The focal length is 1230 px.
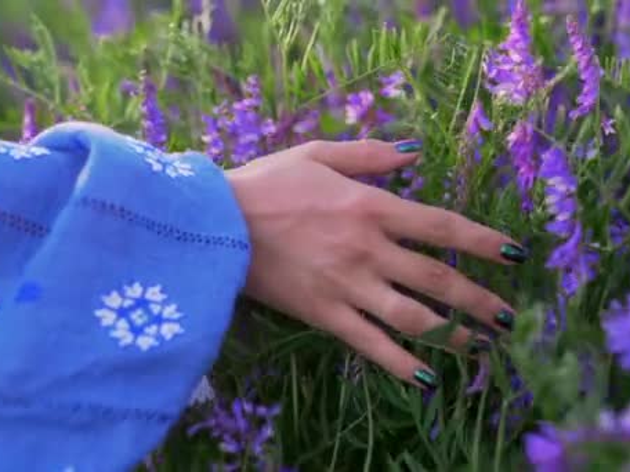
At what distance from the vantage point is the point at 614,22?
1.27 metres

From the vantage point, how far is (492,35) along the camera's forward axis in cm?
124

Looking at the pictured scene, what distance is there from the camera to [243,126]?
3.80 ft

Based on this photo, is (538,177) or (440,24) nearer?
(538,177)

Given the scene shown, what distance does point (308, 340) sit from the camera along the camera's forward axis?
1.05m

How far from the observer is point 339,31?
1282 mm

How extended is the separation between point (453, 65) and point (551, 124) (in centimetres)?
13

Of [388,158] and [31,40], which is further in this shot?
[31,40]

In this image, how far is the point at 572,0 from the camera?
124 centimetres

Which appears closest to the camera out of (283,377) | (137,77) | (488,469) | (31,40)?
(488,469)

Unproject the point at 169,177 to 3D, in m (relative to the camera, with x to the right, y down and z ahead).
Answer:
(-0.11, -0.05, 0.97)

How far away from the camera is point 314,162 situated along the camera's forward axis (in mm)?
964

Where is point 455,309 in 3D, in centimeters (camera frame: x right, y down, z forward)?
(11, 6, 95)

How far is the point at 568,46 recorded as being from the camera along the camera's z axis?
1.25 metres

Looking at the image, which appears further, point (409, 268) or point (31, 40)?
point (31, 40)

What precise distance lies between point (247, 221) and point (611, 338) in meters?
0.42

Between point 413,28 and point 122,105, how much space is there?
46 centimetres

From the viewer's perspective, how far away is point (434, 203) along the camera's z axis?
1024 mm

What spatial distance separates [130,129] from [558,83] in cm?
53

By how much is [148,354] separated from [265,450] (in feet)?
0.44

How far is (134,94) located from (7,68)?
123 cm

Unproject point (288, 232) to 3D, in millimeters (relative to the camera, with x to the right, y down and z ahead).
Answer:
(-21, -3, 938)

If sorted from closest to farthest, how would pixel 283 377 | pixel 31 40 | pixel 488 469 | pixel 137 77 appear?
pixel 488 469 → pixel 283 377 → pixel 137 77 → pixel 31 40
